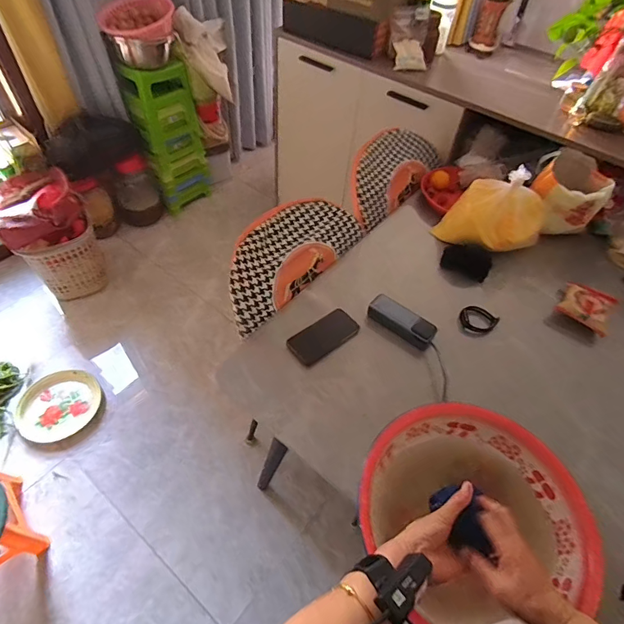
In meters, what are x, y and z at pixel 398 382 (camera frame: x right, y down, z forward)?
(0.188, 0.153, 0.883)

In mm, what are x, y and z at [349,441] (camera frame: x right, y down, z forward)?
(75, 254, 800)

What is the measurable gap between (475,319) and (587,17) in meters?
0.971

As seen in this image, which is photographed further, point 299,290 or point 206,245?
point 206,245

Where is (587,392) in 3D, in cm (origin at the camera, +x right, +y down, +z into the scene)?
(62.6, 18.2, 92.5)

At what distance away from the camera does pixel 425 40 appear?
58.93 inches

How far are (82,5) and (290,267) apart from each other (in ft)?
5.356

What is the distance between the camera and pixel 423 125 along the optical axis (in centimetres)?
147.0

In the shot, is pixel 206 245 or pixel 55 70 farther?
pixel 206 245

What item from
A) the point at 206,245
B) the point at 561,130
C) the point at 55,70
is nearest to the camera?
the point at 561,130

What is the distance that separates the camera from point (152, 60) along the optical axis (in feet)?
6.316

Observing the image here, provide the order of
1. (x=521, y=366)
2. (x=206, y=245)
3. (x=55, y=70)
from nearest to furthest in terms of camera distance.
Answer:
(x=521, y=366) < (x=55, y=70) < (x=206, y=245)

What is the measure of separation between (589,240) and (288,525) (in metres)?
1.315

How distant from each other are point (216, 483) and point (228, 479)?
0.142ft

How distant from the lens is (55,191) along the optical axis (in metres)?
1.717

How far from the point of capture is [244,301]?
2.995 ft

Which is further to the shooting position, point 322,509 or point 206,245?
point 206,245

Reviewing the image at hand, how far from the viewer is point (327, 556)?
135.5cm

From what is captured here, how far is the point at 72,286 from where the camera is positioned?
1.869 m

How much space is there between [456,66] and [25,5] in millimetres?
1650

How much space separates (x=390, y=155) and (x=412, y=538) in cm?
111.2

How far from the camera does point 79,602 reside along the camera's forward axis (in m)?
1.244

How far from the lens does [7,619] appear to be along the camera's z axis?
1203 millimetres
